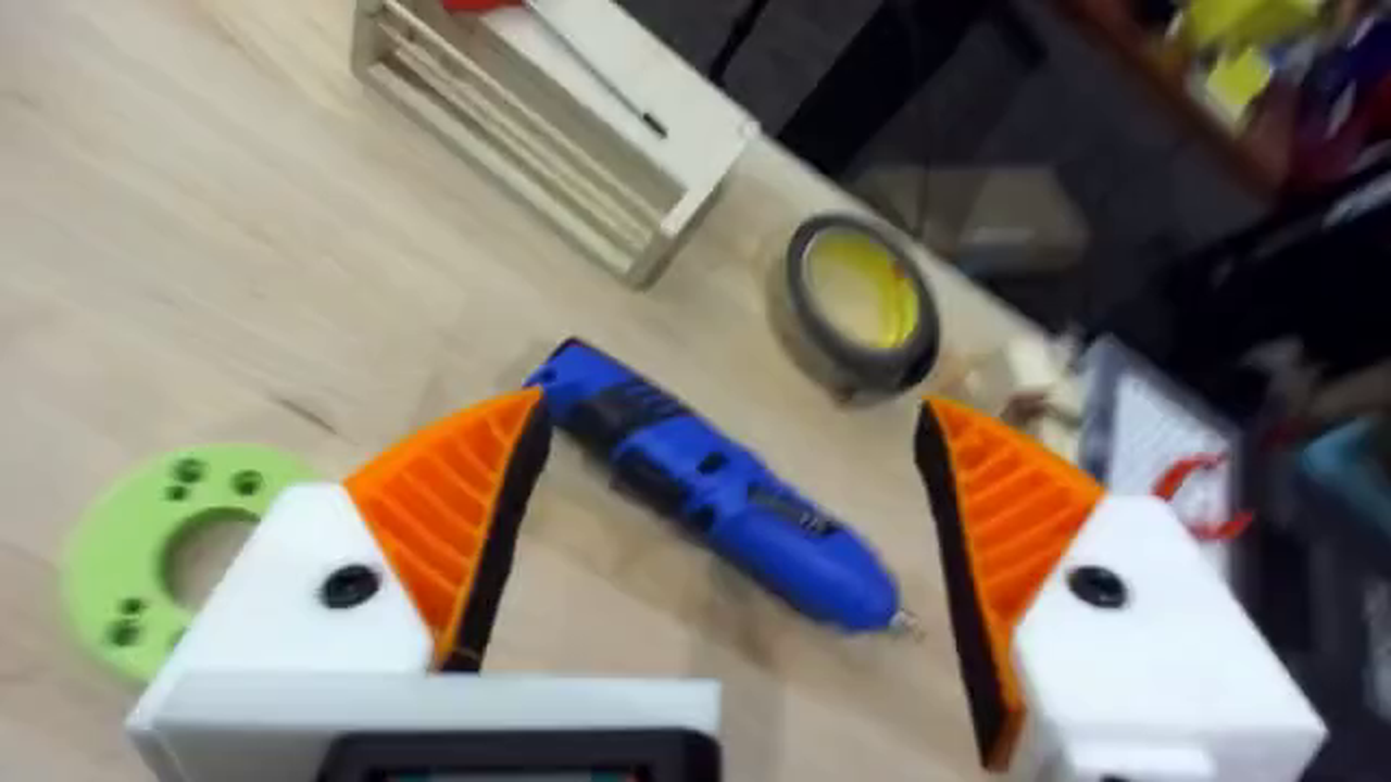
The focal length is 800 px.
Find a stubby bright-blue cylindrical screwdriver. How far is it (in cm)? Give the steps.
Position in the image: (718, 492)
Opposite edges: (539, 366), (900, 624)
Apparent size = sqrt((900 - 539)**2 + (624 - 366)**2) = 444 px
Real size ~ 20.6 cm
Depth = focal length * real size / apparent size = 800 * 20.6 / 444 = 37.1 cm
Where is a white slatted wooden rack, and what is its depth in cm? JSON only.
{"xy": [544, 109], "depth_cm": 40.2}
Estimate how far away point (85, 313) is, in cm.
30.9
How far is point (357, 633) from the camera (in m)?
0.137
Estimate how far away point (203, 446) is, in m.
0.292
